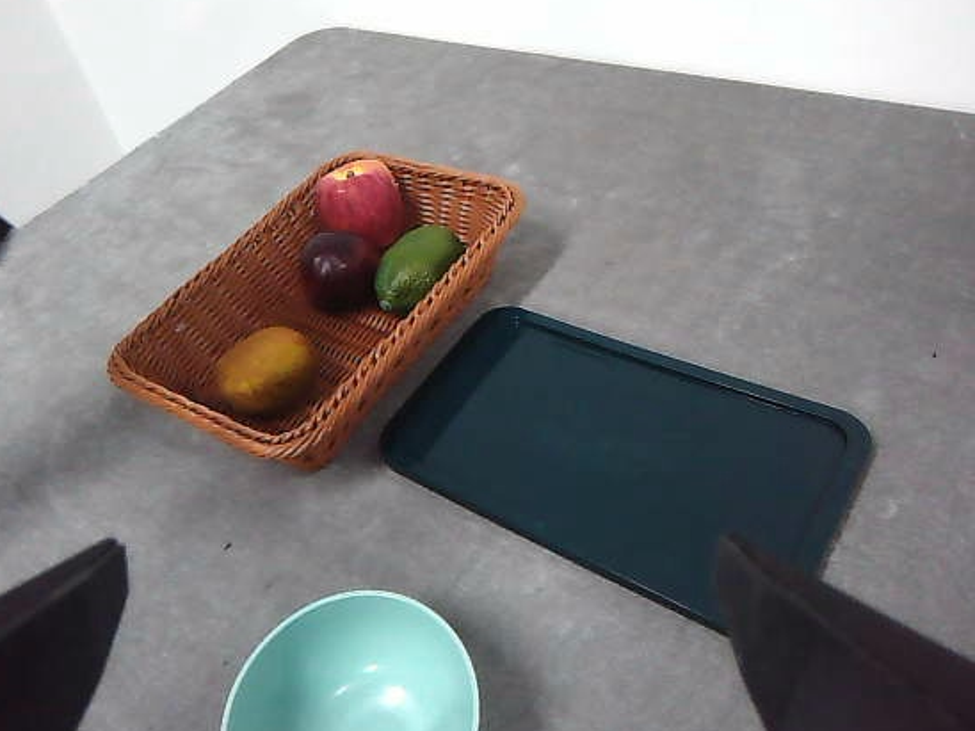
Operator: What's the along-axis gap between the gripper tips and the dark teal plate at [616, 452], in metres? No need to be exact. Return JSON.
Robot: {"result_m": 0.34}
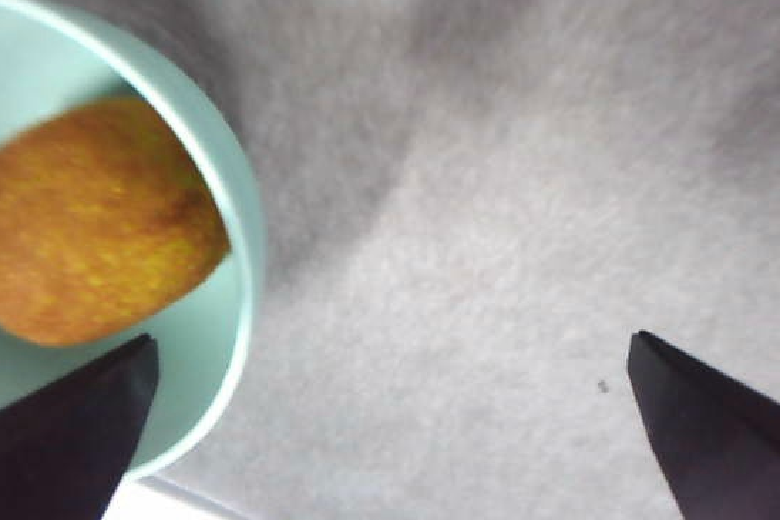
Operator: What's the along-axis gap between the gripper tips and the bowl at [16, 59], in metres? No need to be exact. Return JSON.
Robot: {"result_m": 0.06}
